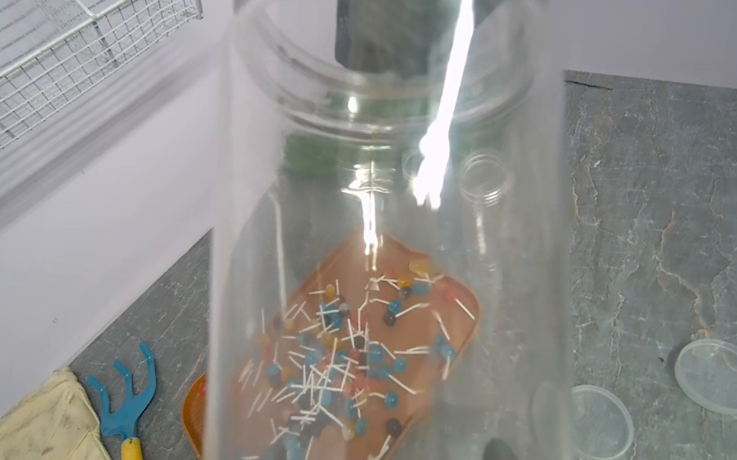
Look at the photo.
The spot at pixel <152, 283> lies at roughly 0.577m from the camera.
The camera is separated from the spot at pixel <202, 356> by 0.463m.
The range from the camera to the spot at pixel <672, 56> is 0.518m.
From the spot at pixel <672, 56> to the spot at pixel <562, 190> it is 0.252m.
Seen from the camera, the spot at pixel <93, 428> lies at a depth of 0.434m.
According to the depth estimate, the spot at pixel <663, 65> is 0.531m from the camera.
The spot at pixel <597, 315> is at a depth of 0.357m.
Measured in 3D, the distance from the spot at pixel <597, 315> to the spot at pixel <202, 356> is 0.442m.
